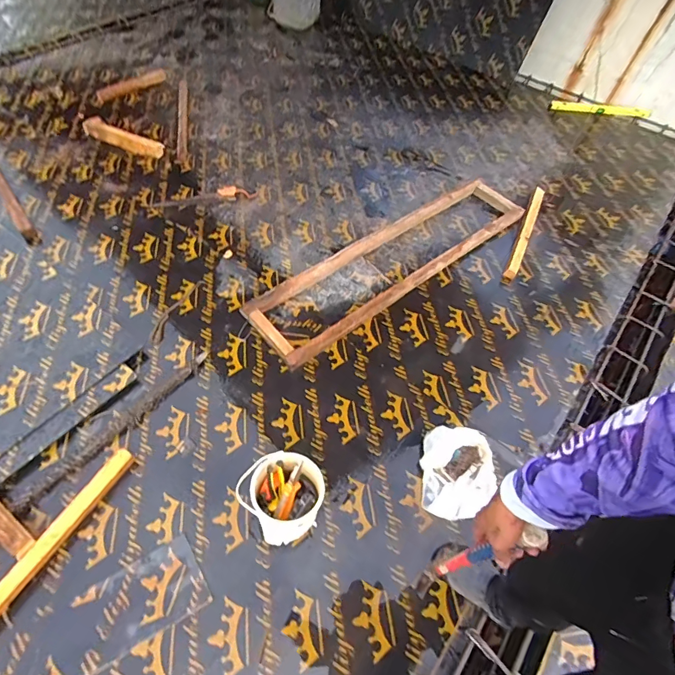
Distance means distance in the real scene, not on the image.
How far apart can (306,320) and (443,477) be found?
0.716 m

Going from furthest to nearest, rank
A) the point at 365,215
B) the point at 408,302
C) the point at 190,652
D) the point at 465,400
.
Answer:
the point at 365,215 → the point at 408,302 → the point at 465,400 → the point at 190,652

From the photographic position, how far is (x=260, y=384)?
135.9 cm

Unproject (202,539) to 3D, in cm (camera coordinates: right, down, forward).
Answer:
(-37.0, 55.3, 106.3)

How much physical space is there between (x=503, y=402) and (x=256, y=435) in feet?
2.752

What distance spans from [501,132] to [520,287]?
3.981 feet

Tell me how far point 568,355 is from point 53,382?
1797mm

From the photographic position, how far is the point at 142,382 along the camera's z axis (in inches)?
51.72

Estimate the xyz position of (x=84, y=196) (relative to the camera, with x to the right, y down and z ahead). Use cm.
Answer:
(-118.1, -64.9, 186.8)

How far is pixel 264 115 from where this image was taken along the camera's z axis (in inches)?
97.07

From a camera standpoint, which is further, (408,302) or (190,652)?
(408,302)

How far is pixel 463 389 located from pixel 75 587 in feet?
4.206

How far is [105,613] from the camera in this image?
939 mm

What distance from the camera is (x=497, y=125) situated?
255.0 centimetres

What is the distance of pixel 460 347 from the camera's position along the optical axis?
155.6 centimetres

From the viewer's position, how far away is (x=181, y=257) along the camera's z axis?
5.489ft

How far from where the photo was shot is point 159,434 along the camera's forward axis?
4.014ft

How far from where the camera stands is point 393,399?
4.568 ft

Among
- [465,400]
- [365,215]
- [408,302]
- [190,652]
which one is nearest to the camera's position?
[190,652]

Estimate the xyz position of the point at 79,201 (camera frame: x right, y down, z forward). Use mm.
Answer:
(-1189, -619, 1839)

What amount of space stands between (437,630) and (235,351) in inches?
39.86

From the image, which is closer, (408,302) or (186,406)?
(186,406)

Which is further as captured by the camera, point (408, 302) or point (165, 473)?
point (408, 302)
